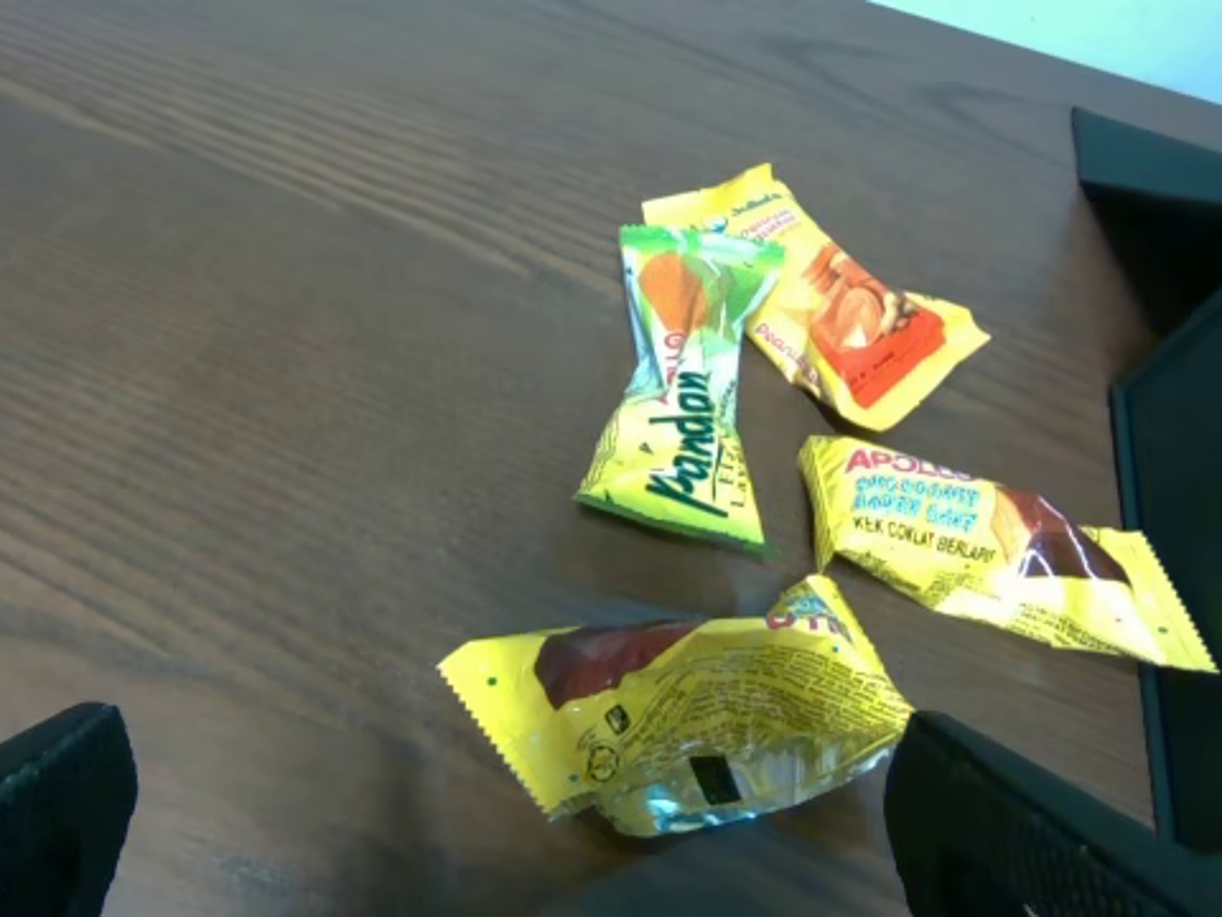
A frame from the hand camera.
> length the yellow snack packet at 683,724 please
No need to be exact.
92 mm
> Please work out how wide the yellow snack packet at 683,724 is. No need to be exact.
46 mm
> At what distance from the camera does the yellow snack packet at 683,724 appear? No need to be exact.
181 mm
